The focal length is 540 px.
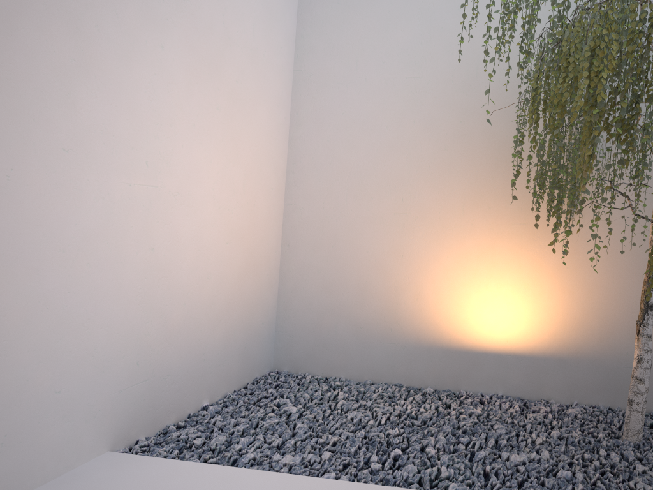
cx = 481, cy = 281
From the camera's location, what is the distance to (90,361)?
211 centimetres

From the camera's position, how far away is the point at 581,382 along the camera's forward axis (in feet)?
11.6

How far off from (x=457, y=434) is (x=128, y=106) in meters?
2.15

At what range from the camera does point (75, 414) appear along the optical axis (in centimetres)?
207

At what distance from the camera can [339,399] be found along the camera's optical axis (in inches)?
128

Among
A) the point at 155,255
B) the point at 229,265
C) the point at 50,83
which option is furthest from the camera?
the point at 229,265

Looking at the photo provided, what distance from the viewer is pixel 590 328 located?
3511 millimetres

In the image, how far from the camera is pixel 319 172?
11.8 feet

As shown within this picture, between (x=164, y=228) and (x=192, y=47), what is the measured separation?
858 mm

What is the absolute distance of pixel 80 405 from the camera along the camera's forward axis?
209 cm

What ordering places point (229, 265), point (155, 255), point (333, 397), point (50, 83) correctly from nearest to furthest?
point (50, 83)
point (155, 255)
point (229, 265)
point (333, 397)

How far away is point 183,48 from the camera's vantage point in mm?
2451

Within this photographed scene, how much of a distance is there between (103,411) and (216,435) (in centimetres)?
50

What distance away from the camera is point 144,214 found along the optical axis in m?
2.32

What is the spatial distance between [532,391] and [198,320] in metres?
2.06

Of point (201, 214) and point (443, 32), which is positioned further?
point (443, 32)

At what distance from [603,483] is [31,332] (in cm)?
232

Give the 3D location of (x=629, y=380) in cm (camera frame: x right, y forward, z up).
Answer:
(101, 352, -65)

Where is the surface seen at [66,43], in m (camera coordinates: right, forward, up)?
(-1.44, 1.85, 0.82)

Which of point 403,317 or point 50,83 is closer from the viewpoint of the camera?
point 50,83

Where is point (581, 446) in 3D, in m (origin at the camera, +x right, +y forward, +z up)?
(0.57, 2.84, -0.87)

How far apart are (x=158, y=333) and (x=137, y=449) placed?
1.69 feet

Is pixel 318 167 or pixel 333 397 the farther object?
pixel 318 167
